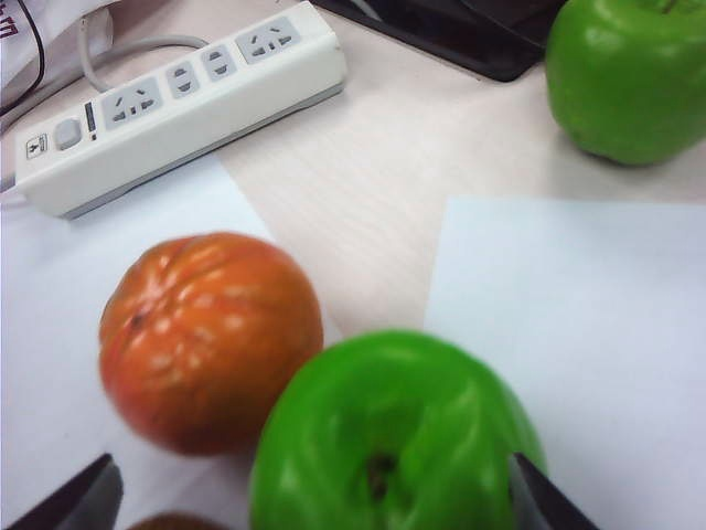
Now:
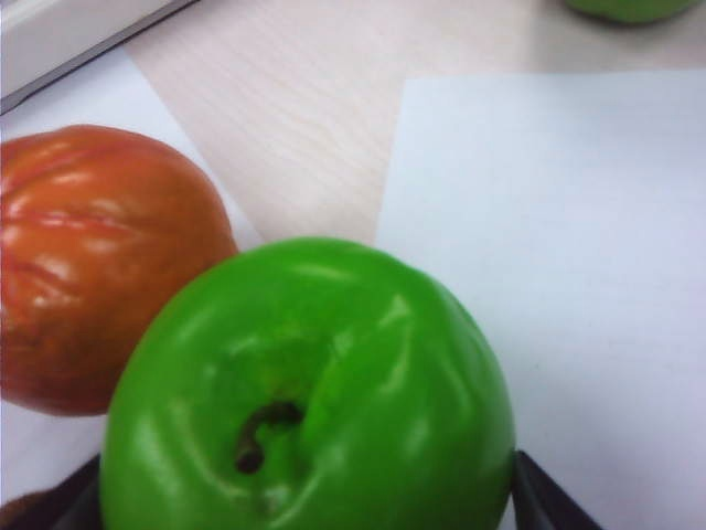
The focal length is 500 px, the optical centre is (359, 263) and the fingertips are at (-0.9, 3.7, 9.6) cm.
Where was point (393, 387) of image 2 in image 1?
[470, 444]
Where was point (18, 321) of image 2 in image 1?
[180, 377]
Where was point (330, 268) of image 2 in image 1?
[420, 358]
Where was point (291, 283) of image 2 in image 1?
[392, 366]
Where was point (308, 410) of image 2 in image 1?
[400, 459]
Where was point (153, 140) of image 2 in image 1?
[269, 244]
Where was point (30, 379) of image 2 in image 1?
[178, 422]
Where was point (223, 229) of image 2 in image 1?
[318, 313]
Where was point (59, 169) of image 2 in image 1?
[213, 267]
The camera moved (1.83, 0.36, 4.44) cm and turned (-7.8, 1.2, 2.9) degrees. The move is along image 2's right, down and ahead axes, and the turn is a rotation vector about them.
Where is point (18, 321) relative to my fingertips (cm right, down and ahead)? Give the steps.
Match in image 1: (180, 377)
Lens distortion: small
Without the rotation = (180, 377) rotated by (7.8, -1.2, -2.9) degrees = (177, 317)
Shift in x = 177 − 18 = 159 px
Pixels from centre = 177 − 359 = -182 px
Depth = (focal length × move right − pixels from centre × move ahead) ÷ shift = (500 × 1.83 − (-182) × 4.44) ÷ 159 = (915 − (-808.08)) ÷ 159 = 1723.08 ÷ 159 = 10.8 cm
Right of the camera = (x − centre x) × depth ÷ focal length = (18 − 359) × 10.8 ÷ 500 = -7.4 cm
Down from the camera = (y − centre y) × depth ÷ focal length = (321 − 263) × 10.8 ÷ 500 = 1.3 cm
From the fingertips = (right, down, depth) − fingertips = (-7.4, 1.3, 10.8) − (-0.9, 3.7, 9.6) = (-6.5, -2.4, 1.2) cm
Between the fingers? no
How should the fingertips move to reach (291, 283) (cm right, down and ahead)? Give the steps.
Match in image 1: (392, 366)
Lens distortion: small
Without the rotation = (392, 366) rotated by (7.8, -1.2, -2.9) degrees = (384, 295)
Shift in x = 384 − 291 = 93 px
Pixels from centre = 384 − 359 = 25 px
Depth = (focal length × move right − pixels from centre × move ahead) ÷ shift = (500 × 1.83 − 25 × 4.44) ÷ 93 = (915 − 111) ÷ 93 = 804 ÷ 93 = 8.6 cm
Right of the camera = (x − centre x) × depth ÷ focal length = (291 − 359) × 8.6 ÷ 500 = -1.2 cm
Down from the camera = (y − centre y) × depth ÷ focal length = (283 − 263) × 8.6 ÷ 500 = 0.3 cm
From the fingertips = (right, down, depth) − fingertips = (-1.2, 0.3, 8.6) − (-0.9, 3.7, 9.6) = (-0.3, -3.4, -1.0) cm
Between the fingers? no
